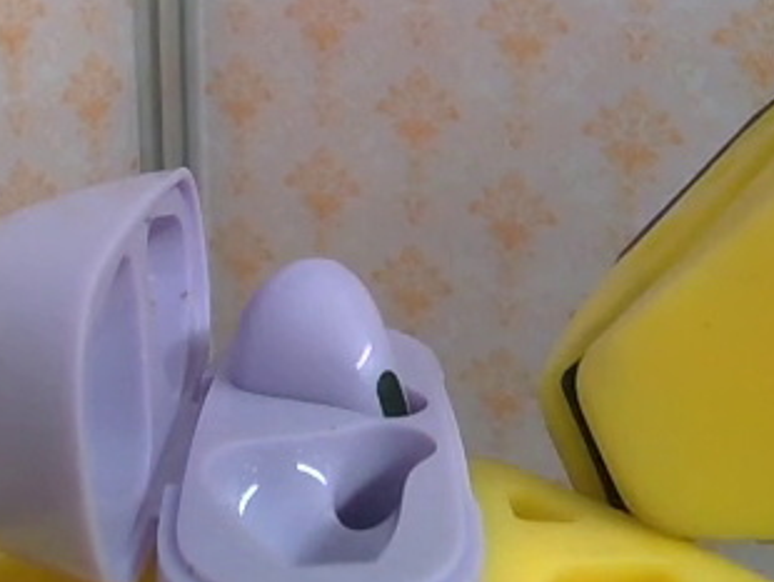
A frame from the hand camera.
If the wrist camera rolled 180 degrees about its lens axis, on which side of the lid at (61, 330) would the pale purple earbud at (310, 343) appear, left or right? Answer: left
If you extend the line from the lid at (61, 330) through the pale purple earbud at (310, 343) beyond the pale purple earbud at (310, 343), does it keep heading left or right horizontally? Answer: right
